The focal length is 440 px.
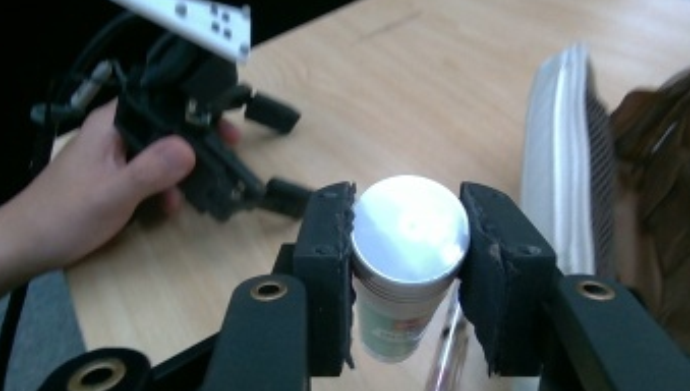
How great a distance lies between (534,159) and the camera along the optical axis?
184 mm

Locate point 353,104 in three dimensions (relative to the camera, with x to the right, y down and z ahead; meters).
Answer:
(0.008, -0.078, 0.383)

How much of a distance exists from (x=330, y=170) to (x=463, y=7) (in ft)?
0.88

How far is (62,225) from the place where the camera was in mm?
266

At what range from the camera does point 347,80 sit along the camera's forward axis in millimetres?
409

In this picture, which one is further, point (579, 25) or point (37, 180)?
point (579, 25)

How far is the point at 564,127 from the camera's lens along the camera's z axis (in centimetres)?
17.8

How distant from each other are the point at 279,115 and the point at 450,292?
194mm

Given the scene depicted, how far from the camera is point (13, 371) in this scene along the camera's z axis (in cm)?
106.5

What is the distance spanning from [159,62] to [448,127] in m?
0.21

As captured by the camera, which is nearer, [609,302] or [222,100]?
[609,302]

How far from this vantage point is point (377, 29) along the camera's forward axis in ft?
1.52

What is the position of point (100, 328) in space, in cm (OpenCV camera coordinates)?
(-14.7, 8.0, 27.4)

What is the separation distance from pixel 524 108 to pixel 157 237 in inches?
11.58

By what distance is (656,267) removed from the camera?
0.23 metres

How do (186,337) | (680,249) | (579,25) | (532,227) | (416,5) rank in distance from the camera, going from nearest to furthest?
(532,227)
(680,249)
(186,337)
(579,25)
(416,5)

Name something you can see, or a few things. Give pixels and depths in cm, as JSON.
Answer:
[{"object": "small silver-capped bottle", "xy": [406, 255], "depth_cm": 8.8}]

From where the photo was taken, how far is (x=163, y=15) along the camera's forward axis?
219 millimetres
